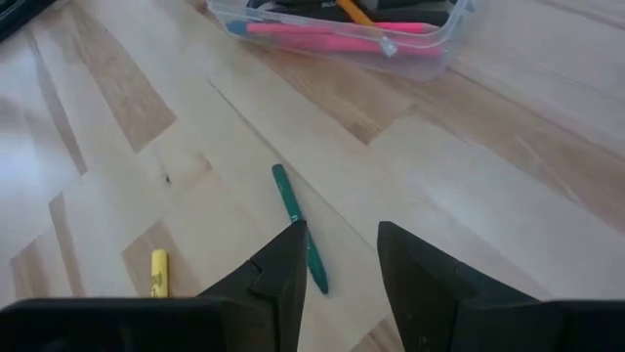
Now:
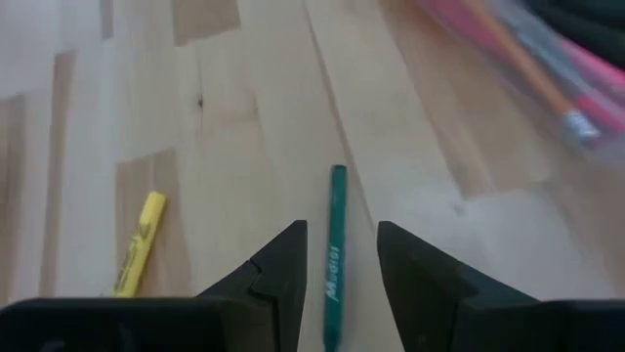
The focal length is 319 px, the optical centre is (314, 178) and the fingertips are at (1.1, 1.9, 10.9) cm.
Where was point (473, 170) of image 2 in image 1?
[363, 125]
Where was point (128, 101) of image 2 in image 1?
[114, 205]
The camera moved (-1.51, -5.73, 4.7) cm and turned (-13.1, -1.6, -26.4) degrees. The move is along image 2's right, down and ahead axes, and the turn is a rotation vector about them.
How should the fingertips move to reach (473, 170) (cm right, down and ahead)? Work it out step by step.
Same point in image 1: (363, 125)
Lens distortion: small
With the camera's turn undone = (363, 125) rotated by (13.1, 1.6, 26.4) degrees = (412, 80)
Parallax in y = 80 - 170 = -90 px
Pixels from centre = 80 - 178 = -98 px
Depth = (focal length * move down - pixels from centre * move ahead) / parallax = (319 * (-5.73) - (-98) * 4.7) / (-90) = (-1827.87 - (-460.6)) / (-90) = -1367.27 / (-90) = 15.2 cm
Right of the camera = (x - centre x) * depth / focal length = (473 - 314) * 15.2 / 319 = 7.6 cm
Down from the camera = (y - centre y) * depth / focal length = (170 - 178) * 15.2 / 319 = -0.4 cm
From the fingertips = (right, down, depth) - fingertips = (7.6, -0.4, 15.2) - (1.1, 1.9, 10.9) = (6.5, -2.3, 4.3) cm
If I closed now, would that point be between the fingertips? no
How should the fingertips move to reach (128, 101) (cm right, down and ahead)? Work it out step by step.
Same point in image 1: (114, 205)
Lens distortion: small
With the camera's turn undone = (114, 205) rotated by (13.1, 1.6, 26.4) degrees = (144, 42)
Parallax in y = 42 - 101 = -59 px
Pixels from centre = 42 - 178 = -136 px
Depth = (focal length * move down - pixels from centre * move ahead) / parallax = (319 * (-5.73) - (-136) * 4.7) / (-59) = (-1827.87 - (-639.2)) / (-59) = -1188.67 / (-59) = 20.1 cm
Right of the camera: about -11.8 cm
Down from the camera: about -5.0 cm
From the fingertips = (right, down, depth) - fingertips = (-11.8, -5.0, 20.1) - (1.1, 1.9, 10.9) = (-12.9, -6.9, 9.2) cm
If I closed now, would that point be between the fingertips? no
